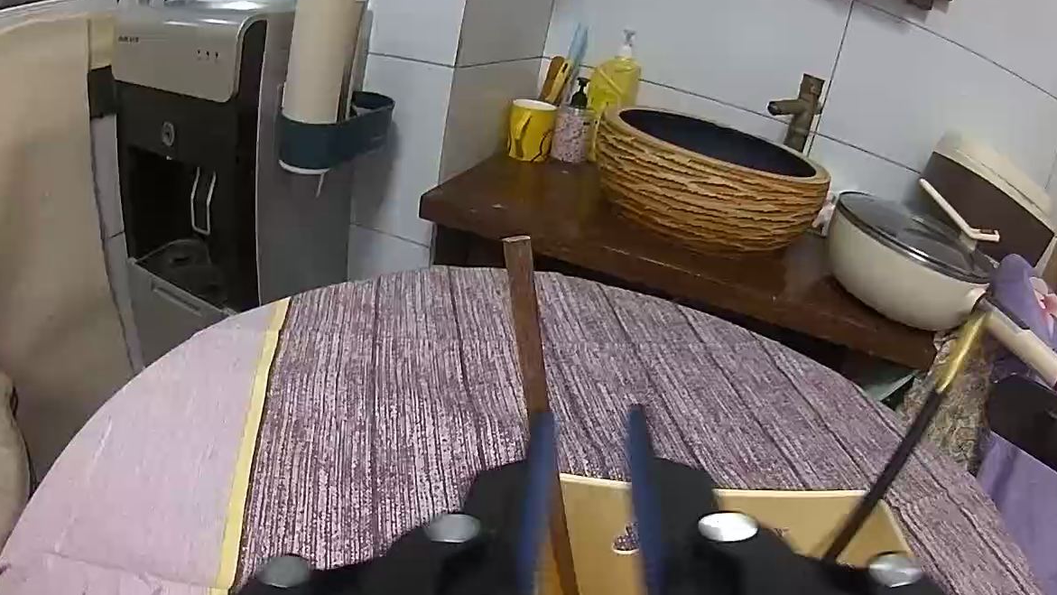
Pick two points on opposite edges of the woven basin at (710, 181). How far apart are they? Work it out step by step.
Real size ≈ 35.0 cm
Edge pixels: (592, 152), (814, 221)
Size in pixels = √((814 − 592)² + (221 − 152)²) = 232 px
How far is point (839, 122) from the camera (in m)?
1.020
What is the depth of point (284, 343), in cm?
41.0
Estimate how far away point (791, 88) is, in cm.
101.8
